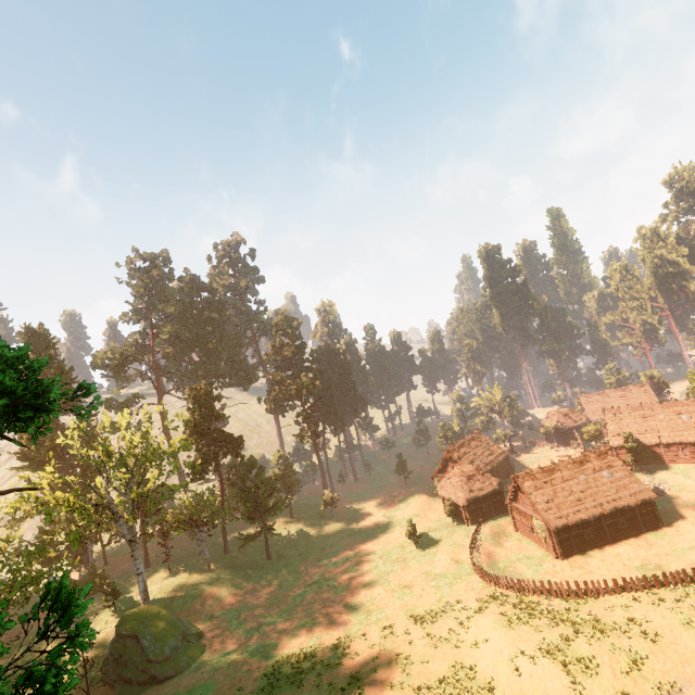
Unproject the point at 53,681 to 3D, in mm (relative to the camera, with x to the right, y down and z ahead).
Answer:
(-5587, 6351, 6609)

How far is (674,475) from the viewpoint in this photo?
46938mm

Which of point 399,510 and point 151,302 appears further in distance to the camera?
point 151,302

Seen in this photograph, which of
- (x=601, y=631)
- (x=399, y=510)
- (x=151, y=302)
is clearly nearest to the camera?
(x=601, y=631)

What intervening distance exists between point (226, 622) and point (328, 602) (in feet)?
35.8

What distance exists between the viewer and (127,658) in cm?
3064

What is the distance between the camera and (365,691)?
79.2 feet

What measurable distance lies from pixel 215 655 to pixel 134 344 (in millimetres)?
54994

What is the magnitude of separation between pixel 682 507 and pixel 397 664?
36775 mm

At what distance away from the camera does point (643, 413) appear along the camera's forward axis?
53.0 meters

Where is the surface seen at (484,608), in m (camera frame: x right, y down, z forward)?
(11.07, 21.06, 28.02)

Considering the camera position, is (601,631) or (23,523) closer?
(601,631)

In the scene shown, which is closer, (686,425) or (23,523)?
(686,425)

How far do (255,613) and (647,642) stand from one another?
34.2 meters

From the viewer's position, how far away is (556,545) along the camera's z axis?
35906 millimetres

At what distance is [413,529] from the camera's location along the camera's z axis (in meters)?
42.9

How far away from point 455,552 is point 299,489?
35.8 m

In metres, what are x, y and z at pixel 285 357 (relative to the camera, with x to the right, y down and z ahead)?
(-12.42, 2.05, 69.12)

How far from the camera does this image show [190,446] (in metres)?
42.7

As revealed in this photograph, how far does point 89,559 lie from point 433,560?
49.0m

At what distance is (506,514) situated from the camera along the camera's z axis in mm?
46969

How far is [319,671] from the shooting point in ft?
88.1

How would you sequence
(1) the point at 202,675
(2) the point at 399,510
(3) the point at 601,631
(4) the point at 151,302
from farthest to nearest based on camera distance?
(4) the point at 151,302
(2) the point at 399,510
(1) the point at 202,675
(3) the point at 601,631
